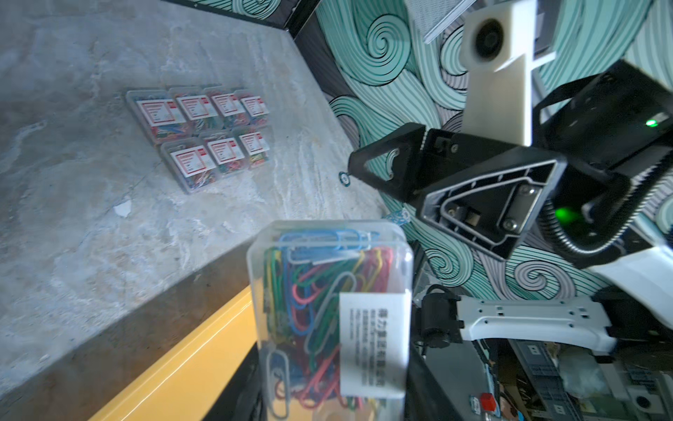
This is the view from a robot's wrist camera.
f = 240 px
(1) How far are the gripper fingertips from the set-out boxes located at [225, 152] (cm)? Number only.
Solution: 34.9
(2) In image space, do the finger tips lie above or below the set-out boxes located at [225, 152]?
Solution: below
